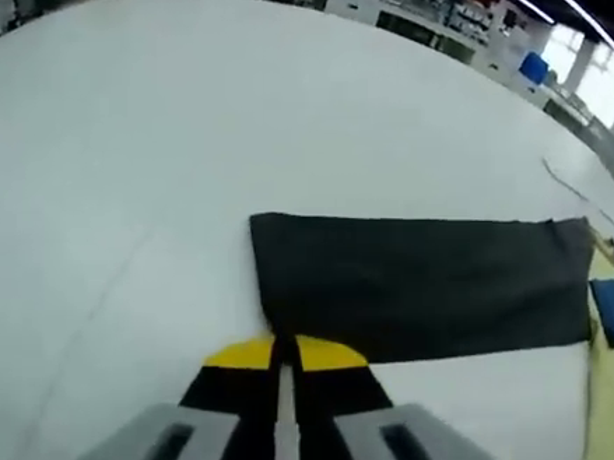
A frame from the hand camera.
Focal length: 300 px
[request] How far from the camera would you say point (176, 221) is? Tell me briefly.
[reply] Depth: 16.5 cm.
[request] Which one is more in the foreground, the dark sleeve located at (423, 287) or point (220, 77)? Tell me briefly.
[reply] It's the dark sleeve located at (423, 287).
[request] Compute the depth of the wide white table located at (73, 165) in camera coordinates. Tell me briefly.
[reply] Roughly 17.2 cm.
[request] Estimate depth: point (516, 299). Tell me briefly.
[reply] Maybe 17.2 cm.
